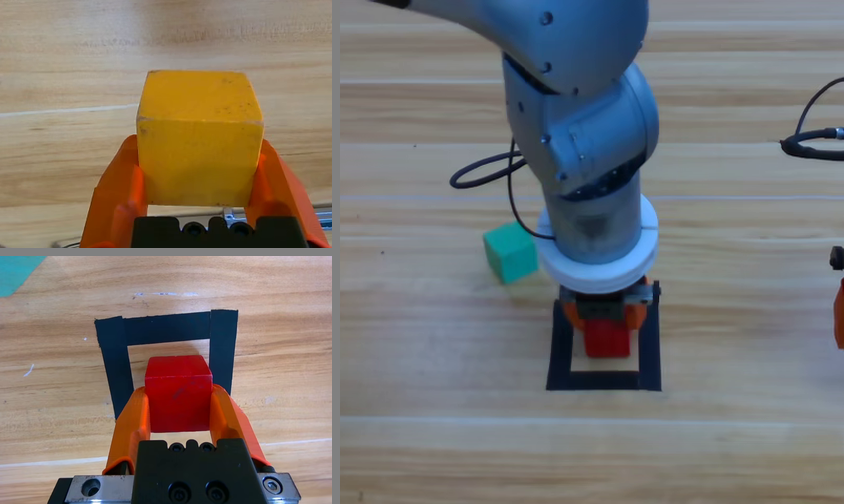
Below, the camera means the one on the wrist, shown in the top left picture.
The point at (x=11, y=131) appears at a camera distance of 0.241 m.
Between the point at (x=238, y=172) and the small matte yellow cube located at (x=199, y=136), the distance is 0.022 m.
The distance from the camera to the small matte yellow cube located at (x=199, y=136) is 0.111 m.
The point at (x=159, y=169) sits 0.120 m from the camera.
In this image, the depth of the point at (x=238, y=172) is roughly 0.118 m.
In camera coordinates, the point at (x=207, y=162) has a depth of 0.116 m.
